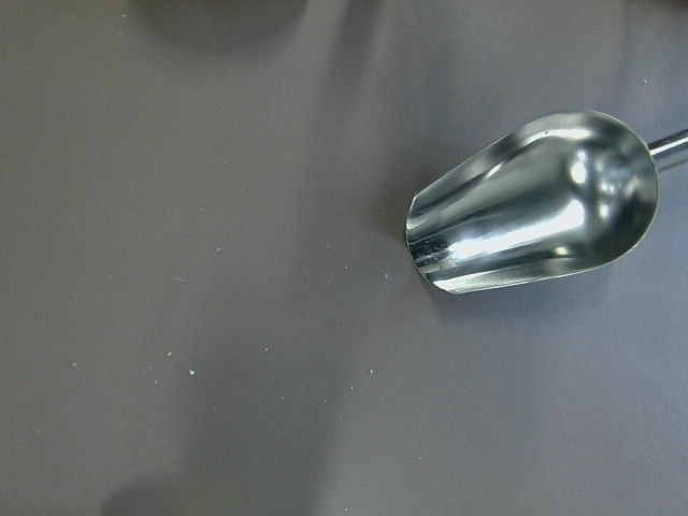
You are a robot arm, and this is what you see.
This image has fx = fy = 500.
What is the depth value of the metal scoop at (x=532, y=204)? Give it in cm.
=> The camera is 30.4 cm from the metal scoop at (x=532, y=204).
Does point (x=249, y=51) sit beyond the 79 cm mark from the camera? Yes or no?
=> No
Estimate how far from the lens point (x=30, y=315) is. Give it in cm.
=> 33.4 cm or so.
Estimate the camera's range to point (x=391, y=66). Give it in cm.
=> About 34.7 cm from the camera.
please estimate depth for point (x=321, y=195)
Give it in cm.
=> It's 33.7 cm away.
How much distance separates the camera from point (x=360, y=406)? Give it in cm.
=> 31.9 cm from the camera.
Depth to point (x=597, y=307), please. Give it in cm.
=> That's 32.0 cm.
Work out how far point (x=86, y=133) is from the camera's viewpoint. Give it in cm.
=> That's 34.9 cm.
